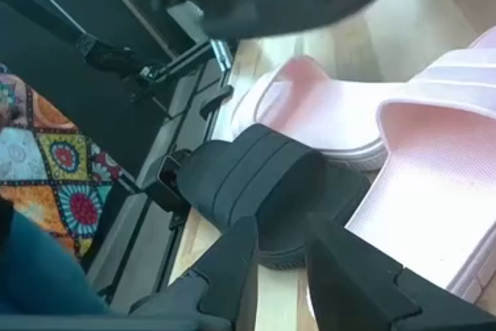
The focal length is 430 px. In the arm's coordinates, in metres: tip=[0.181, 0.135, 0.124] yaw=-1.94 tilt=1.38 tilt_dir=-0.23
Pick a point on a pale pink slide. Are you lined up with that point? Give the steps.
Pale pink slide: pixel (432, 216)
Where the gripper would land if it went straight down: below the picture
Offset right in the picture ~ 0.030 m
Offset up in the picture ~ 0.098 m
Picture right, in the arm's axes = (cos(yaw), sin(yaw)) = (cos(-1.94), sin(-1.94)) = (-0.361, -0.933)
Picture up, in the arm's axes = (-sin(yaw), cos(yaw)) = (0.933, -0.361)
Move = offset right * picture right + offset up * picture up = 0.030 * (-0.361, -0.933) + 0.098 * (0.933, -0.361) = (0.081, -0.063) m
Goal = tip + move = (0.181, 0.135) + (0.081, -0.063) = (0.262, 0.072) m
Distance to move = sqrt(0.081**2 + (-0.063)**2) = 0.103 m
Lined up (within 0.02 m)? 0.103 >= 0.02, so no
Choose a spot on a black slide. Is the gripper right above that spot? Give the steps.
Black slide: pixel (261, 177)
Where the gripper would land if it went straight down: below the picture
Offset right in the picture ~ -0.063 m
Offset up in the picture ~ 0.177 m
Picture right, in the arm's axes = (cos(yaw), sin(yaw)) = (cos(-1.94), sin(-1.94)) = (-0.361, -0.933)
Picture up, in the arm's axes = (-sin(yaw), cos(yaw)) = (0.933, -0.361)
Move = offset right * picture right + offset up * picture up = -0.063 * (-0.361, -0.933) + 0.177 * (0.933, -0.361) = (0.188, -0.005) m
Goal = tip + move = (0.181, 0.135) + (0.188, -0.005) = (0.369, 0.130) m
Distance to move = sqrt(0.188**2 + (-0.005)**2) = 0.188 m
Lined up (within 0.02 m)? 0.188 >= 0.02, so no
